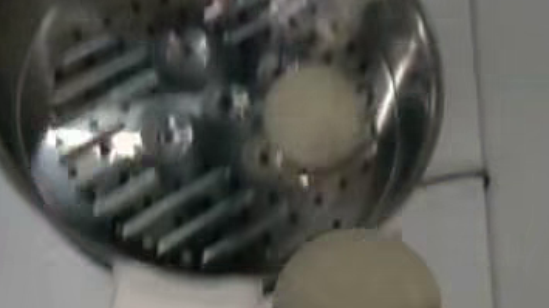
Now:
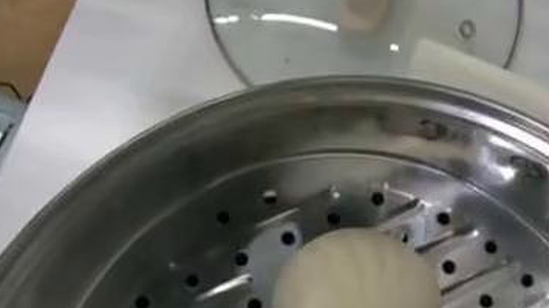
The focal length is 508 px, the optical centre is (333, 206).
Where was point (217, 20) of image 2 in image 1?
out of view
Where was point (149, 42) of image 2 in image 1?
out of view
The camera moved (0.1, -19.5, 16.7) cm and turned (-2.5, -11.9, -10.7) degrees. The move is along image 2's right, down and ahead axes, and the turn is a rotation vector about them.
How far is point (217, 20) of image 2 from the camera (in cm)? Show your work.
Same point in image 1: out of view, so can't triangulate
Depth by eye ≈ 43.1 cm
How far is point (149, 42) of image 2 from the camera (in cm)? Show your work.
Same point in image 1: out of view, so can't triangulate
Depth by eye ≈ 42.2 cm
